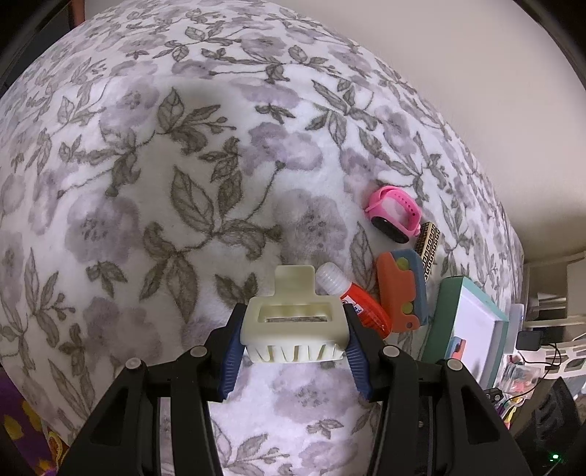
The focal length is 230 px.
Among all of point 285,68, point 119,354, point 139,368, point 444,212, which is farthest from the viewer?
point 444,212

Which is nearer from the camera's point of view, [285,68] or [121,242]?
[121,242]

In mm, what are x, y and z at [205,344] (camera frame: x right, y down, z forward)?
(-35, 38, 81)

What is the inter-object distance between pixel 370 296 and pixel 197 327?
0.122 m

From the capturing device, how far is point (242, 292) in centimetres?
14.7

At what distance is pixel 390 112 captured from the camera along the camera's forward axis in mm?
229

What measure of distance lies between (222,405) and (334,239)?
0.503 ft

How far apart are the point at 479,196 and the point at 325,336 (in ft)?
1.319

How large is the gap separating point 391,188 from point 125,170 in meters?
0.229

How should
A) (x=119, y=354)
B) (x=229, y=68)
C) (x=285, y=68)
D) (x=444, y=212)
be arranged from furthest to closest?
(x=444, y=212) > (x=285, y=68) > (x=229, y=68) > (x=119, y=354)

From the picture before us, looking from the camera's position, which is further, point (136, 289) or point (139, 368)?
point (136, 289)

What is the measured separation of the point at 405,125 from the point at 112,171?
32.6cm

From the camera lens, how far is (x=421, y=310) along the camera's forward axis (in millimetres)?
160

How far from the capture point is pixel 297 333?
0.093 meters

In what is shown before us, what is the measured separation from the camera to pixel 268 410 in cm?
13.7

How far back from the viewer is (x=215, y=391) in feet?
0.204

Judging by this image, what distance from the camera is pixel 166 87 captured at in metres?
0.145

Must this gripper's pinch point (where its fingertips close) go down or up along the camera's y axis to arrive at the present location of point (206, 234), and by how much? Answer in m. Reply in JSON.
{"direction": "up", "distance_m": 0.047}

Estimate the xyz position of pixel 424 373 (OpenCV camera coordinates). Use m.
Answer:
(0.050, 0.046, 0.065)

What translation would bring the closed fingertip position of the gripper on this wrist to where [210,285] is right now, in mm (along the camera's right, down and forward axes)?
(-53, -12, 10)

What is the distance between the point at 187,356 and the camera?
7.1cm

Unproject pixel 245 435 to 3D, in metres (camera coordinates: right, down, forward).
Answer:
(-0.036, 0.141, 0.127)

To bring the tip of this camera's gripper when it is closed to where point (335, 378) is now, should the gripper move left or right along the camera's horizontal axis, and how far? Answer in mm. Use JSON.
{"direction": "right", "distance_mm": 35}

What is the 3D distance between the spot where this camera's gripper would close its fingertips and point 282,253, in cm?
4.5

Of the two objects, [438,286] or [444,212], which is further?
[444,212]

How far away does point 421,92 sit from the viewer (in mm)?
286
